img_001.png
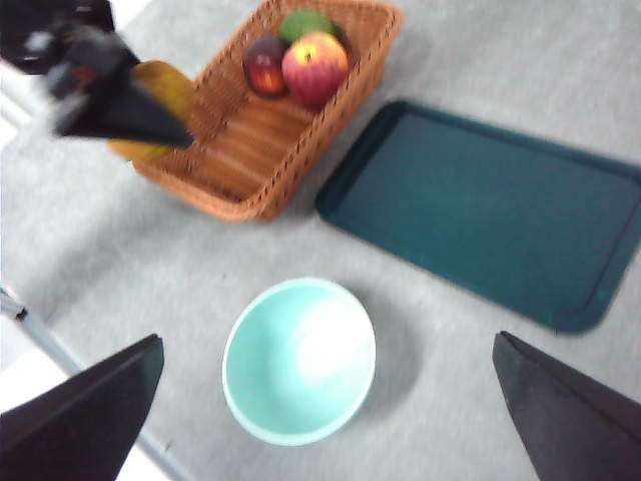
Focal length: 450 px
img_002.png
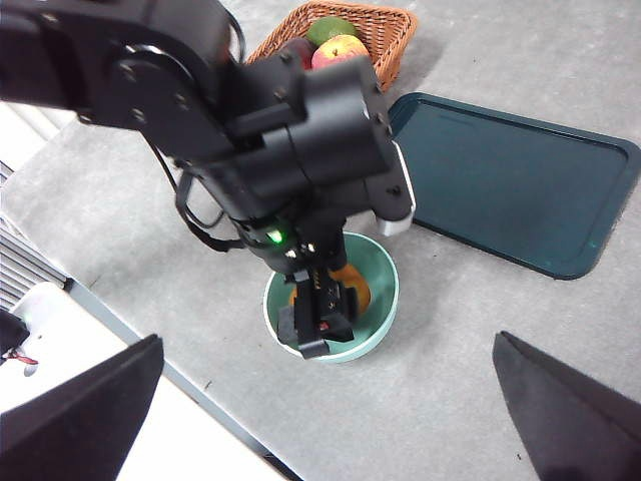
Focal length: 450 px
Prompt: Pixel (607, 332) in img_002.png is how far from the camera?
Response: Depth: 357mm.

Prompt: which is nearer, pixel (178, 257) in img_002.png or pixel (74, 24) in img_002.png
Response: Pixel (74, 24) in img_002.png is closer.

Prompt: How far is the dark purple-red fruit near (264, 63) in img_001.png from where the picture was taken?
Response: Close to 495mm.

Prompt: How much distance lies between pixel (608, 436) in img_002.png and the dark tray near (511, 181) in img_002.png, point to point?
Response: ~407mm

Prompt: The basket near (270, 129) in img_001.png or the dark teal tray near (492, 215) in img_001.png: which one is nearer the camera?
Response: The dark teal tray, by the look of it.

